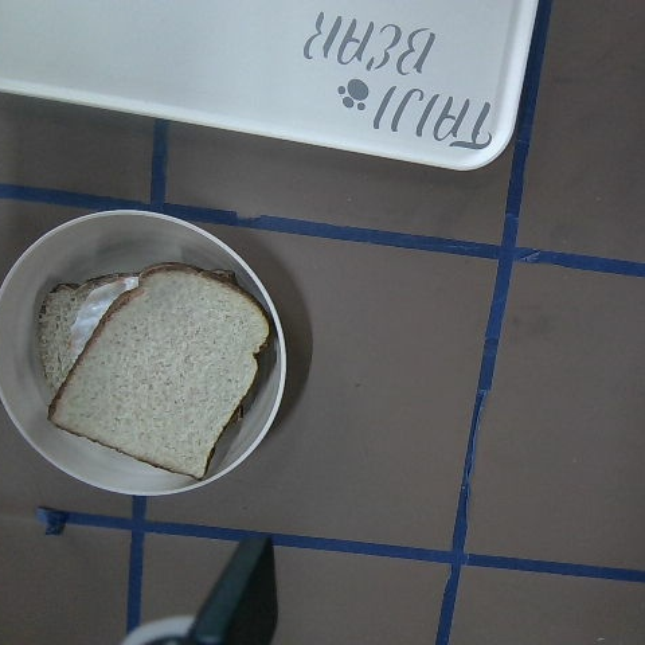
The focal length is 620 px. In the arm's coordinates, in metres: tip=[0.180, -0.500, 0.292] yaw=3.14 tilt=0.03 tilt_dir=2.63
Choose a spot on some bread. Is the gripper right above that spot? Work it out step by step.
Bread: at (161, 375)
Where the gripper would land: (420, 351)
Gap right in the image: about -0.172 m
Gap up in the image: about -0.004 m
Image right, in the arm's axes = (cos(yaw), sin(yaw)) = (cos(3.14), sin(3.14)) = (-1.000, 0.002)
Image up, in the arm's axes = (-sin(yaw), cos(yaw)) = (-0.002, -1.000)
Move = gap right * image right + gap up * image up = -0.172 * (-1.000, 0.002) + (-0.004) * (-0.002, -1.000) = (0.172, 0.004) m
Goal = tip + move = (0.180, -0.500) + (0.172, 0.004) = (0.352, -0.496) m
Length of the move = sqrt(0.172^2 + 0.004^2) = 0.172 m
Lined up (within 0.02 m)? 0.172 >= 0.02, so no
